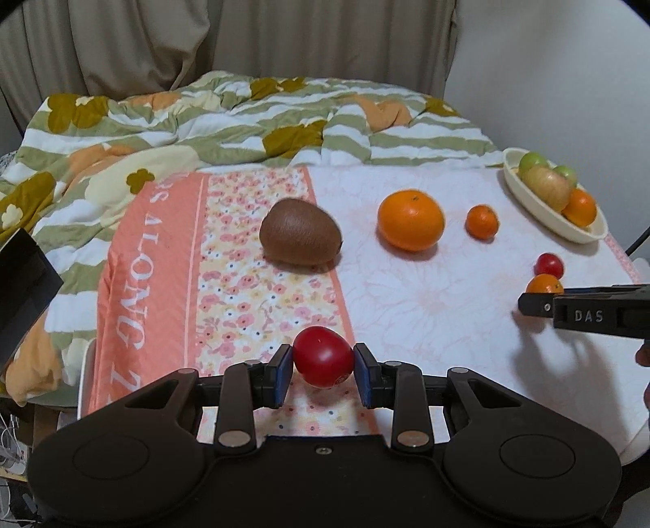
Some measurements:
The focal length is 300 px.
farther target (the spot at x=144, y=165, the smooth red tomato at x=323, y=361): spot at x=144, y=165
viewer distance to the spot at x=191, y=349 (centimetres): 19
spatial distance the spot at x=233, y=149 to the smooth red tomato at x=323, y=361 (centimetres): 64
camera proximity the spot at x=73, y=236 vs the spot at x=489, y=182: spot at x=489, y=182
